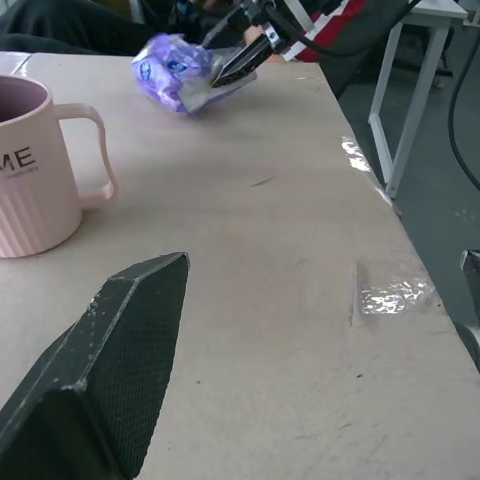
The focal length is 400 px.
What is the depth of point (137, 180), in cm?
33.0
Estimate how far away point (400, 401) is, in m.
0.210
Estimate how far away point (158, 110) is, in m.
0.426
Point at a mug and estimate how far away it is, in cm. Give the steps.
Location: (27, 204)
Edge pixels: (44, 85), (44, 250)
Size in the image = 250 - 85 = 165 px
Actual size ≈ 10.5 cm
Depth = focal length · actual size / size in the image = 400 · 10.5 / 165 = 25.5 cm
